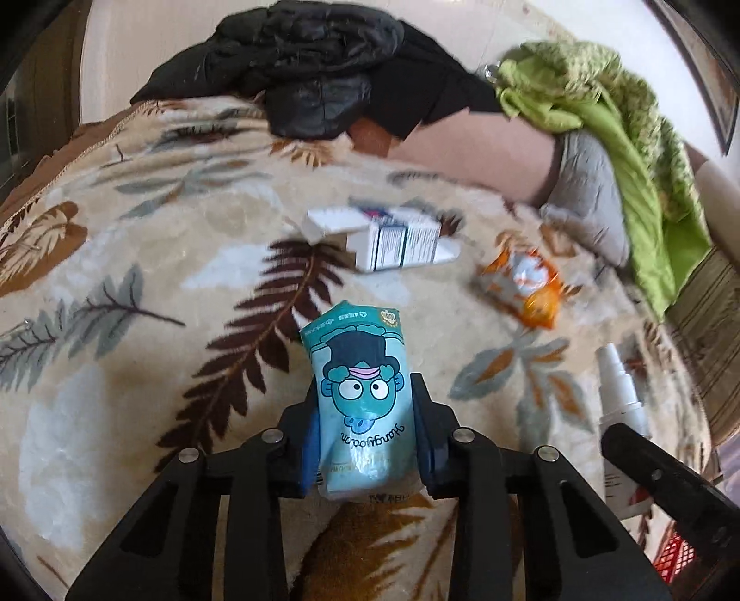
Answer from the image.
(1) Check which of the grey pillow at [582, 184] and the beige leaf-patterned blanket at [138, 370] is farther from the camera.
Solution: grey pillow
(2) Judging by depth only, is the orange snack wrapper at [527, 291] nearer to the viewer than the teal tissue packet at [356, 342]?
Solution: no
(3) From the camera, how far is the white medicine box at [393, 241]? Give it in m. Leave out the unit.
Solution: 0.209
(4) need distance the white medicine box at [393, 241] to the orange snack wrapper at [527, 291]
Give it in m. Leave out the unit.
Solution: 0.116
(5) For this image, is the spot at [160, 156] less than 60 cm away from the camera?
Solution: yes
